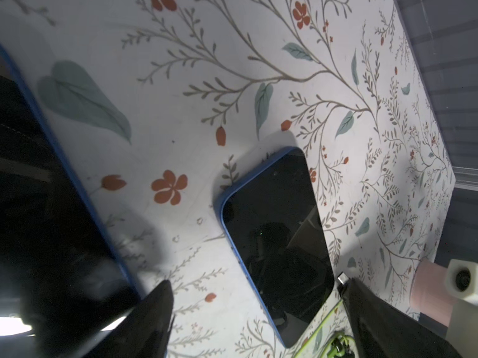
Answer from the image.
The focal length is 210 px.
The horizontal and vertical correction to target the phone at (268, 213) is 0.006 m right and 0.004 m up.
The gripper's remaining advance to be level with the phone at (268, 213) is 0.047 m.
